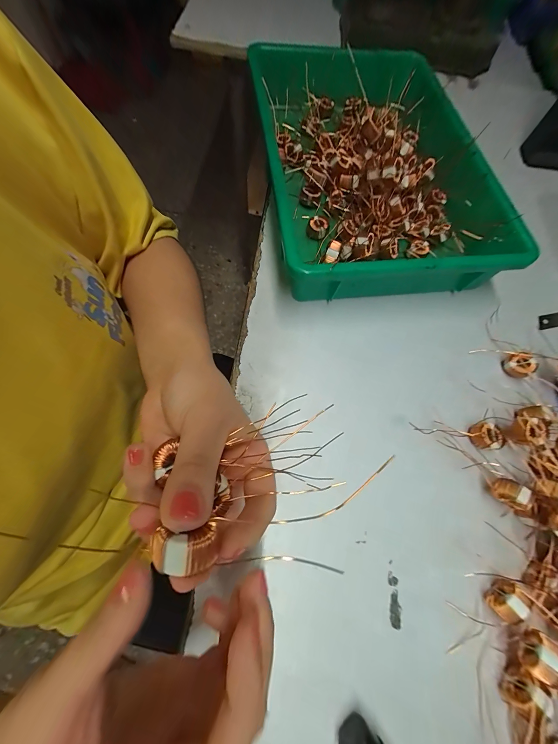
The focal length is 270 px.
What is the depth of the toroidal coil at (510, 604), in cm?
19.2
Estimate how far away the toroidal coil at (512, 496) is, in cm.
21.5
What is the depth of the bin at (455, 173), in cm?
32.7
